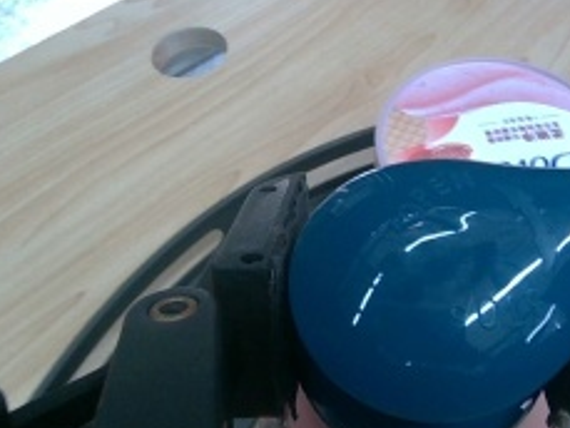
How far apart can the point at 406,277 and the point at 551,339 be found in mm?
21

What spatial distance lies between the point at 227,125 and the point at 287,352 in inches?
10.03

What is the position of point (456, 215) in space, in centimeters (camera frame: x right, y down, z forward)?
(2.5, 0.0, 7.7)

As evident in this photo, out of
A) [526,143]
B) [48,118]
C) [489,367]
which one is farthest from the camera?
[48,118]

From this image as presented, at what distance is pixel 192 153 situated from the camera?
317mm

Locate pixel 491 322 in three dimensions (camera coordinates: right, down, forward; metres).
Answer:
(0.028, 0.015, 0.070)

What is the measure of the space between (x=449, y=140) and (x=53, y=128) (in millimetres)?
243

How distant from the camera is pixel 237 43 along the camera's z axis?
0.366 meters

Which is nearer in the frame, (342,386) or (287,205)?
(342,386)

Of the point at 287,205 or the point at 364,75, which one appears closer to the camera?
the point at 287,205

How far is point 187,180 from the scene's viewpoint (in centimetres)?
30.6

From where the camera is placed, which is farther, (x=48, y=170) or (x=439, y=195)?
(x=48, y=170)

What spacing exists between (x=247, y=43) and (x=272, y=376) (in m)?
0.317

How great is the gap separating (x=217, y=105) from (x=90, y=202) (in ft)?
0.301

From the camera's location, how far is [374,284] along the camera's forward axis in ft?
0.247

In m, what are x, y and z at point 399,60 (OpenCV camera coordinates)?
(0.074, -0.098, 0.338)

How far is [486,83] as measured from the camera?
220 mm

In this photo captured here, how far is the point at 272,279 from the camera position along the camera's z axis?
0.078 metres

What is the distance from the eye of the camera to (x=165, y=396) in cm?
6.0

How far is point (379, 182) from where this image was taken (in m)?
0.084

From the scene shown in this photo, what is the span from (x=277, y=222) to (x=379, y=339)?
27mm

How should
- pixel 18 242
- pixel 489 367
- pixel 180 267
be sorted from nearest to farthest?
pixel 489 367
pixel 180 267
pixel 18 242

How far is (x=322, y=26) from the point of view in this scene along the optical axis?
14.39 inches
